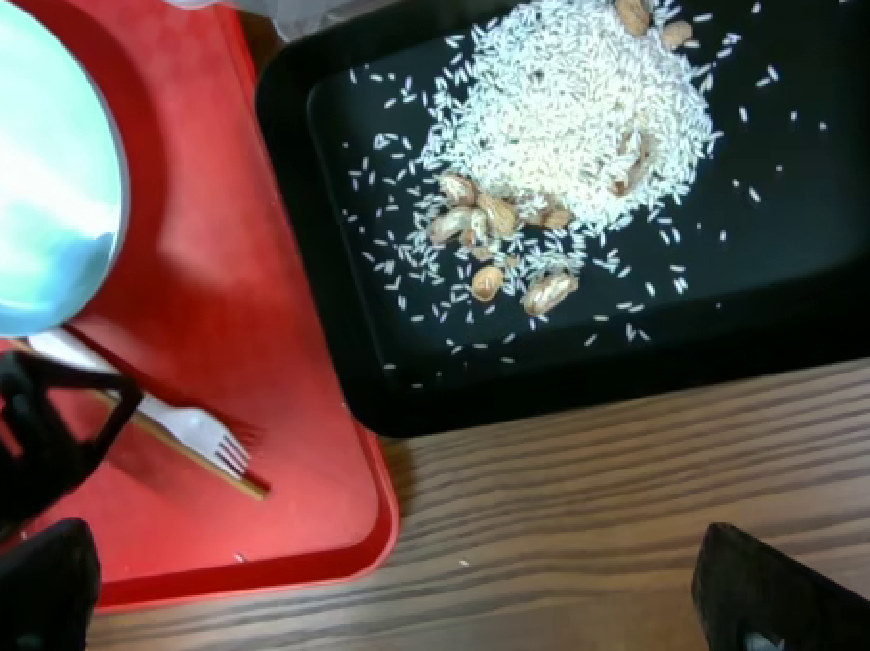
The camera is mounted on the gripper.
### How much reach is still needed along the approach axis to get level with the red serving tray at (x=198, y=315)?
25.0 cm

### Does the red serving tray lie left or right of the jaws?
left

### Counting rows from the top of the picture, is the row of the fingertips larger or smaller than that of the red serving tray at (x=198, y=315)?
larger

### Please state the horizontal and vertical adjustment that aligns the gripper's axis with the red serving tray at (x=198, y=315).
11.3 cm left; 7.2 cm down

